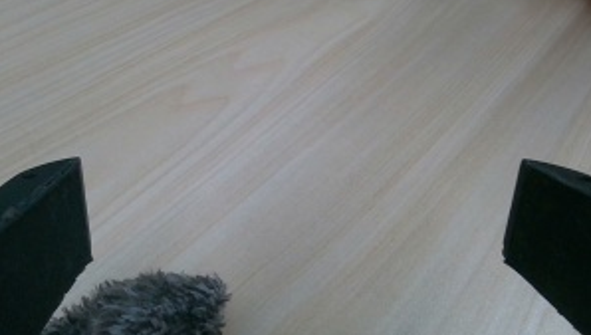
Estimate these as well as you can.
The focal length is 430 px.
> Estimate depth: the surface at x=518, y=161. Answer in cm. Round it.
20 cm
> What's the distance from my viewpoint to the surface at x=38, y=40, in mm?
227 mm
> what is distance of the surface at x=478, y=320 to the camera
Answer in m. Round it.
0.16 m
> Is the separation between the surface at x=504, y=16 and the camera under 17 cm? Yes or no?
no
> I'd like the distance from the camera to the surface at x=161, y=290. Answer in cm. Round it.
12 cm
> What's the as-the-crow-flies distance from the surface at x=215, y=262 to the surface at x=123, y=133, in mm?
78 mm
